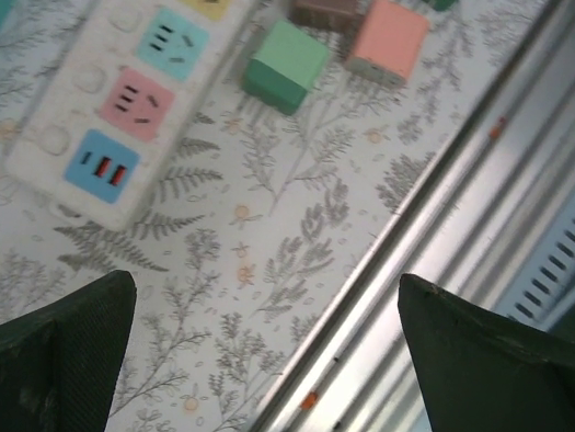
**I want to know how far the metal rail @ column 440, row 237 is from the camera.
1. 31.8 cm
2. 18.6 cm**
1

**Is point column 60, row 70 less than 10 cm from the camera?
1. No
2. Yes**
1

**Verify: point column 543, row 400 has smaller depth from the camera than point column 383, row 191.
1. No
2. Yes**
2

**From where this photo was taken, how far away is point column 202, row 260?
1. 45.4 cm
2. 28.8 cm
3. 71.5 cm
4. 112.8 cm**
2

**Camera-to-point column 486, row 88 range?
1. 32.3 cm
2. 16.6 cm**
1

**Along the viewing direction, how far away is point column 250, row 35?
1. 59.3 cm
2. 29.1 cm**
2

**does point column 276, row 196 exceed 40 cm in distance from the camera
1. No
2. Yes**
1

